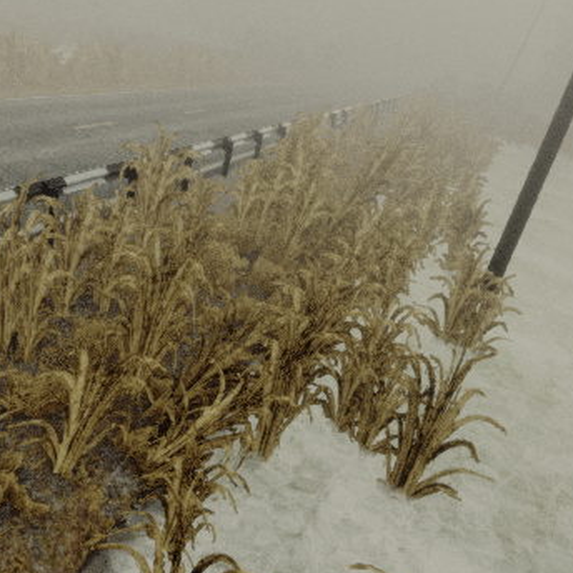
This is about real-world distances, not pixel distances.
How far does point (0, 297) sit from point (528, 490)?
599 centimetres

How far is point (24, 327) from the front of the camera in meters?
5.08

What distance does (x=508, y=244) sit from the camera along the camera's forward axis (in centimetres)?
1040

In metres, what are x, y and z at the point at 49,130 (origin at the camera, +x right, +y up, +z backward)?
(-5.78, 3.79, -11.84)

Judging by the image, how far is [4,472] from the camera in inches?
147

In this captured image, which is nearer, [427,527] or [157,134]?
[427,527]

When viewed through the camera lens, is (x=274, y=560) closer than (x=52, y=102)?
Yes

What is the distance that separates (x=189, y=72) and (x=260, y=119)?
1104 centimetres

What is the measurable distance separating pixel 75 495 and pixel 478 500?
13.6ft

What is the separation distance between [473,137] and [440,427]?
2121 centimetres

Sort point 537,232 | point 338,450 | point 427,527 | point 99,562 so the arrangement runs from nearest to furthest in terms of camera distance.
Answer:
point 99,562
point 427,527
point 338,450
point 537,232

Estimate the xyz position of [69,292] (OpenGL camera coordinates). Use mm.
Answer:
(-2500, -58, -5858)

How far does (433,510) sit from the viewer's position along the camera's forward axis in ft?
19.6

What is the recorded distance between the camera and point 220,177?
1250 cm

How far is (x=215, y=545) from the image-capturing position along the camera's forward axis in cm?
479

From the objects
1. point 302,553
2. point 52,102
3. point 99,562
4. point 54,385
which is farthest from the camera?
point 52,102

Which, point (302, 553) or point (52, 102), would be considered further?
point (52, 102)

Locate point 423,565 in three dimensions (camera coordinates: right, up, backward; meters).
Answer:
(1.12, -2.37, -5.37)

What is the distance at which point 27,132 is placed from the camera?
11.3 m

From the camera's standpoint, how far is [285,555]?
4961 millimetres

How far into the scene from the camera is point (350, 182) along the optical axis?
45.5ft
